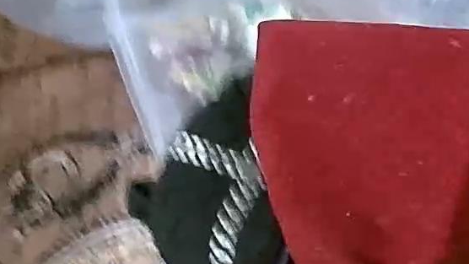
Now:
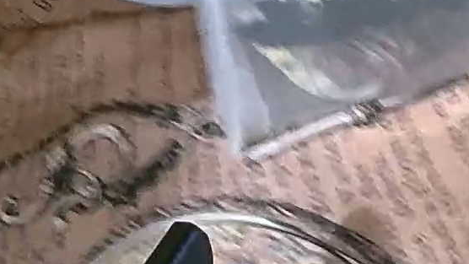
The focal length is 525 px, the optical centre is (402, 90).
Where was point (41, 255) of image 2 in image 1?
[3, 263]
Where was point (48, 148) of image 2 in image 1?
[10, 174]
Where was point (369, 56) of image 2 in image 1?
hidden
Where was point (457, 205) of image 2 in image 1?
hidden
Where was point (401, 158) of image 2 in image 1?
hidden
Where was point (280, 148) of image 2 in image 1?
hidden
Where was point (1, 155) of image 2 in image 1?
out of view
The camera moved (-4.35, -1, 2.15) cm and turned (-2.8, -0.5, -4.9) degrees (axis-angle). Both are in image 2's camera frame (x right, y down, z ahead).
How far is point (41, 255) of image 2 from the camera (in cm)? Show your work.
Match in image 1: (3, 263)
Lens distortion: too large to triangulate
Depth: about 15.7 cm
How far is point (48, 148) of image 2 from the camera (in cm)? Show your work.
Match in image 1: (10, 174)
Lens distortion: too large to triangulate
Depth: about 18.9 cm
